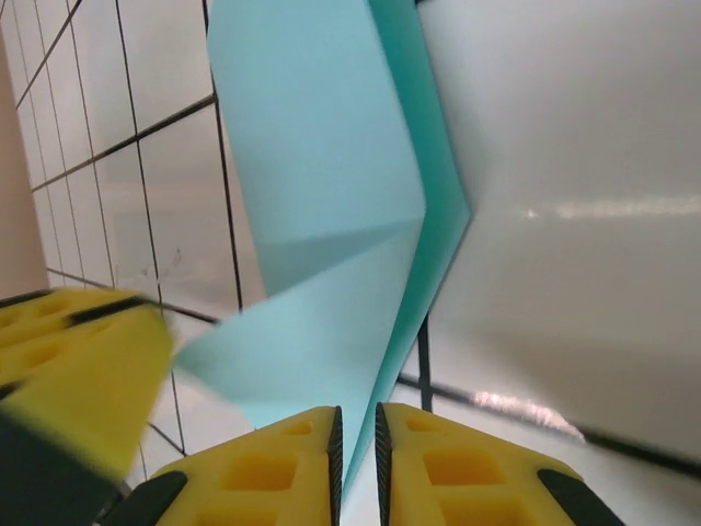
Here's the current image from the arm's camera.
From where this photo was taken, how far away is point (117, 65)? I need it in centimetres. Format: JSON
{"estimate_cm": 25.5}
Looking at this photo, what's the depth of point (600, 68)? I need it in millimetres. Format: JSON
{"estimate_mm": 78}
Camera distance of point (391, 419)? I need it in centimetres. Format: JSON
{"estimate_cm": 8.1}
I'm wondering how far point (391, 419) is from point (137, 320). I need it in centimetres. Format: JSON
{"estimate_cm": 7.5}
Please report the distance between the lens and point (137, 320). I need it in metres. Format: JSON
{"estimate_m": 0.115}
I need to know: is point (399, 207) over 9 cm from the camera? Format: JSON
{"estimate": true}
